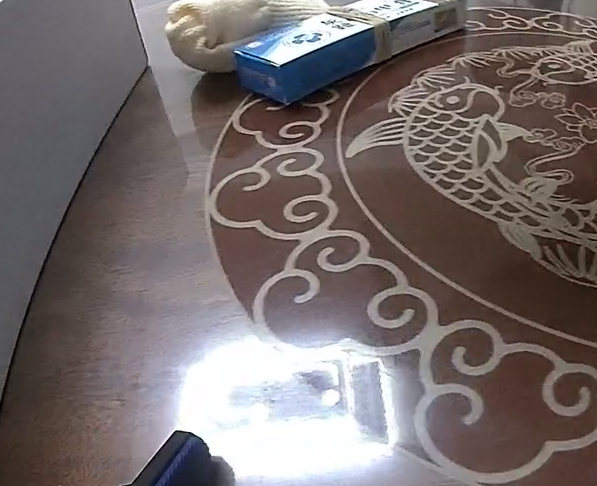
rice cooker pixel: not in frame
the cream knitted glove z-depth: 0.21 meters
